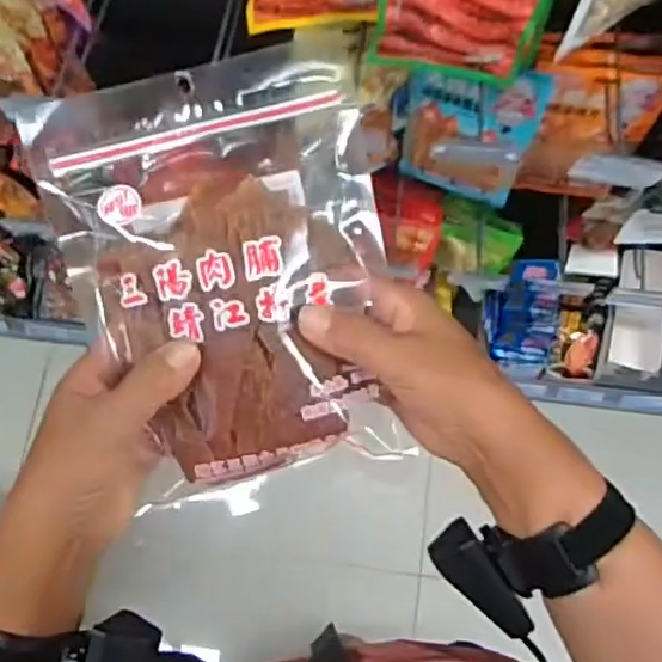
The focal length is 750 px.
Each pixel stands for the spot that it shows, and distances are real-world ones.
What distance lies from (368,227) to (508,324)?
0.87m

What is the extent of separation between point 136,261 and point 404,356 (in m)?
0.15

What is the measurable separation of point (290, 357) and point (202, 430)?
65 mm

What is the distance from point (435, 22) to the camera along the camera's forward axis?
721 millimetres

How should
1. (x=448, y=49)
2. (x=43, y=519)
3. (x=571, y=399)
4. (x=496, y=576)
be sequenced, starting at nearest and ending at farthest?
(x=43, y=519)
(x=496, y=576)
(x=448, y=49)
(x=571, y=399)

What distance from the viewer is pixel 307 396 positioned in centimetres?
40.1

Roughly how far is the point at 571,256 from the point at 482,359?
922mm

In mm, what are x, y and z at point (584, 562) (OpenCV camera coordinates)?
(133, 121, 389)

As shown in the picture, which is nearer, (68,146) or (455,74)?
(68,146)

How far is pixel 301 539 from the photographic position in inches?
26.04

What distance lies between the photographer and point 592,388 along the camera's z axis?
133.9 centimetres

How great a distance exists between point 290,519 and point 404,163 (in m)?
0.58

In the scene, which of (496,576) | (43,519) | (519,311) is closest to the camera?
(43,519)

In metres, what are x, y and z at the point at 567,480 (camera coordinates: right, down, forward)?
(0.125, 0.079, 0.392)

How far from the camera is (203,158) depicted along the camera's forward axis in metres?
0.41

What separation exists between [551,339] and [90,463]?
3.274 ft

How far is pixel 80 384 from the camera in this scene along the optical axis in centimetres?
40.2

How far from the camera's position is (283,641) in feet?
2.10

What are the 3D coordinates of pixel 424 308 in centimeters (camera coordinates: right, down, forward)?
(5.2, -1.2, 41.5)

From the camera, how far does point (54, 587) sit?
38.3cm

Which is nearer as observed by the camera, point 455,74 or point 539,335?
point 455,74

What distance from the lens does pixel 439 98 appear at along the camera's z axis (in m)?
0.92

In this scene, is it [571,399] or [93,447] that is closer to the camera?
[93,447]
